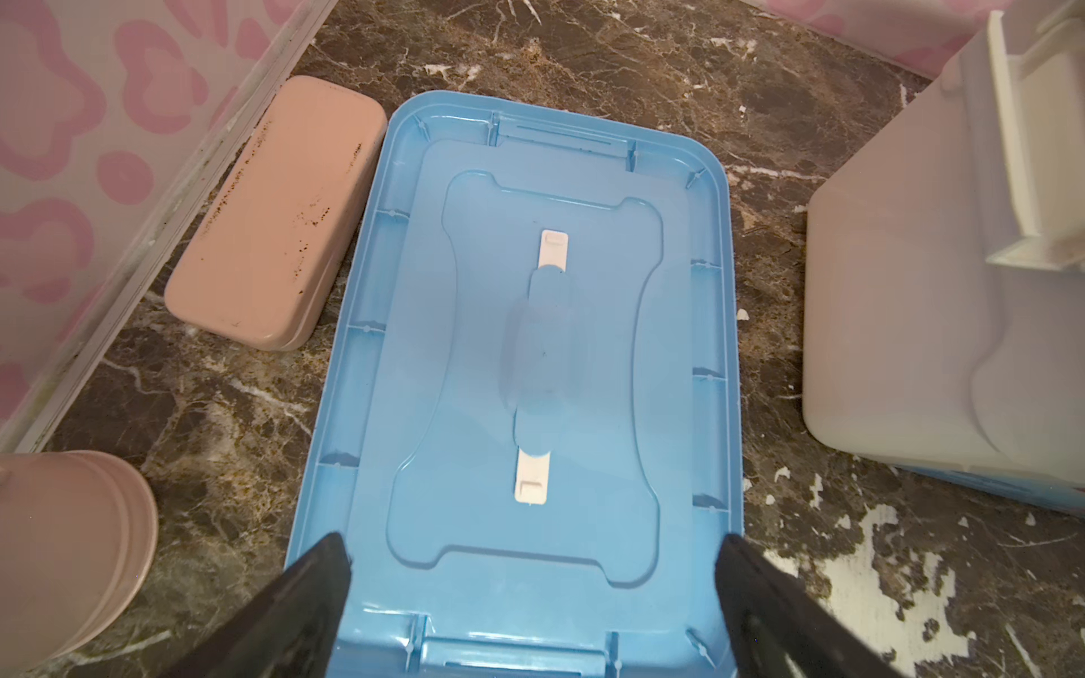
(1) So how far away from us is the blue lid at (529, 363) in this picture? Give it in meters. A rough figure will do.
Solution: 0.24 m.
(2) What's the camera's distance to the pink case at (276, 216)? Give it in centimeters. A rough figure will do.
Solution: 22 cm.
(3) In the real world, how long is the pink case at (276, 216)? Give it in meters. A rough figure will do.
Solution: 0.16 m.
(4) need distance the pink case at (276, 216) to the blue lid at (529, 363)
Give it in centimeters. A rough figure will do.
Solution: 17 cm.
